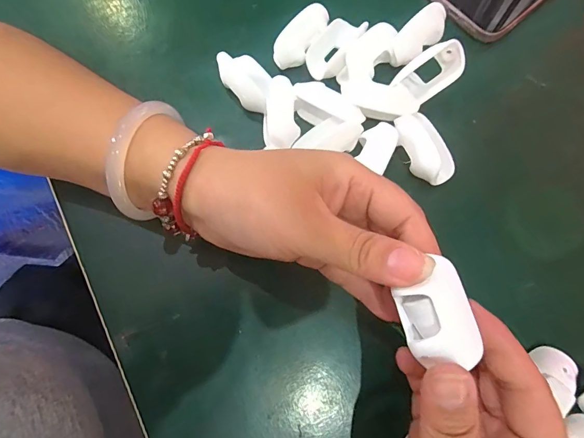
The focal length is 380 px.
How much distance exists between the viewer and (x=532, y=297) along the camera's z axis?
0.252 m

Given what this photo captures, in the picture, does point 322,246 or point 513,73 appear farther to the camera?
point 513,73

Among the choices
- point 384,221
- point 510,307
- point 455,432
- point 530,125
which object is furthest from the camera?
point 530,125

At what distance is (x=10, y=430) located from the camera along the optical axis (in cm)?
17.8

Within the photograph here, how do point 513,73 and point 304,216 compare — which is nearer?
point 304,216

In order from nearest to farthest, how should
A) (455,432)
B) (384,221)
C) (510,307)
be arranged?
(455,432), (384,221), (510,307)

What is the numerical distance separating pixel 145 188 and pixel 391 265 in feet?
0.431

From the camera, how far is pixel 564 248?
26.2 centimetres

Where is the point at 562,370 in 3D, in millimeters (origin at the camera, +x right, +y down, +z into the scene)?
(151, 84, 227)

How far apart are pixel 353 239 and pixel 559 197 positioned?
0.624 ft

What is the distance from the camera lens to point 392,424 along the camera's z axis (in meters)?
0.239

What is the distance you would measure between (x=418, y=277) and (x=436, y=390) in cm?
4.1

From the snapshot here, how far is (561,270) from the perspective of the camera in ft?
0.847

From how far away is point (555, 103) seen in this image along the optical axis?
0.283 m

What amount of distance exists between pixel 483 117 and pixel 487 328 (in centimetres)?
17.0

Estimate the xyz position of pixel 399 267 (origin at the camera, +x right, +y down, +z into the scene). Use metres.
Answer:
(0.043, 0.019, 0.160)

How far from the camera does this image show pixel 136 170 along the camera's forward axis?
7.64 inches

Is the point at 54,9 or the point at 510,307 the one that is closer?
the point at 510,307

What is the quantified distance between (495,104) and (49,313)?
1.391 feet

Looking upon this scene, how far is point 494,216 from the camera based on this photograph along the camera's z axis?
267 millimetres

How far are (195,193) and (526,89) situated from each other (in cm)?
25.4

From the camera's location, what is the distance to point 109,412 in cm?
27.9

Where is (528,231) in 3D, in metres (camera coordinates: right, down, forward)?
(0.157, 0.007, 0.265)
